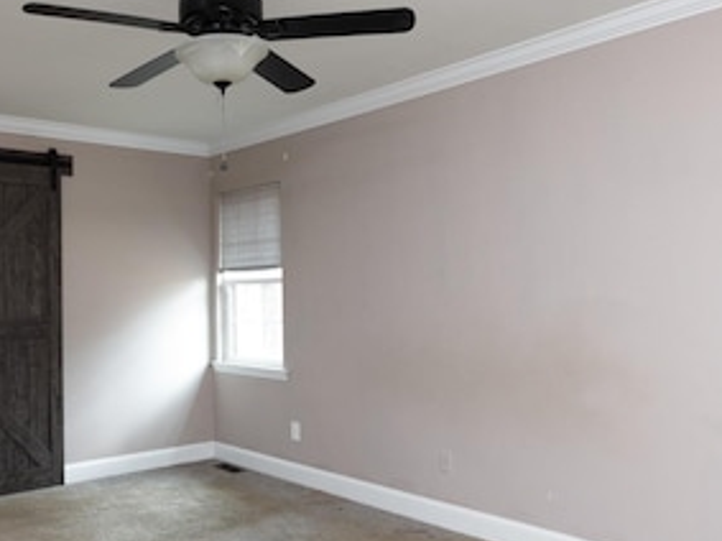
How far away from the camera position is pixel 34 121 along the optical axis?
16.6 feet

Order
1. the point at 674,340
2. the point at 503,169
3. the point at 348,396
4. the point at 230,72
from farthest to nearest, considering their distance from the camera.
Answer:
1. the point at 348,396
2. the point at 503,169
3. the point at 674,340
4. the point at 230,72

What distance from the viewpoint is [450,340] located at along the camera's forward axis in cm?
443

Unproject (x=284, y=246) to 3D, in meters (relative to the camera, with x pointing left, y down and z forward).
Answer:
(0.57, -0.17, 5.44)

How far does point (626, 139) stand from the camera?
3722 millimetres

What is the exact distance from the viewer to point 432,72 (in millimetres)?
4403

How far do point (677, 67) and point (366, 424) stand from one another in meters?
2.63

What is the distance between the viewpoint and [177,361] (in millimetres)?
5829

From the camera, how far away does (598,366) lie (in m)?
3.79

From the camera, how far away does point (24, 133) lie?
5096 mm

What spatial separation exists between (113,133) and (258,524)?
2987mm

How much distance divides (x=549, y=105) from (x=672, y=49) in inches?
23.9

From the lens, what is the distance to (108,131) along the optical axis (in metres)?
5.41

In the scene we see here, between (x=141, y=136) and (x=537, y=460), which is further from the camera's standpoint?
(x=141, y=136)

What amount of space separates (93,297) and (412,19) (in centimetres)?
370

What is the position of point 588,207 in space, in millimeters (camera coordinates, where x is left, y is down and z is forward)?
(-1058, -293, 3848)

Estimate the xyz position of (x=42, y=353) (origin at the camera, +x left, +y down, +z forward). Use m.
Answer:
(2.27, 0.59, 5.13)

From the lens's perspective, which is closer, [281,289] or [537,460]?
[537,460]

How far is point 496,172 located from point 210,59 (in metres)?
2.01

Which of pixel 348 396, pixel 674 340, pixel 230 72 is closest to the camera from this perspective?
pixel 230 72

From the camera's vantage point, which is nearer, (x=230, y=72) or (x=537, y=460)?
(x=230, y=72)

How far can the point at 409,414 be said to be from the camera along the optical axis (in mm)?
4619

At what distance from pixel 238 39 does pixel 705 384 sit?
7.91 ft
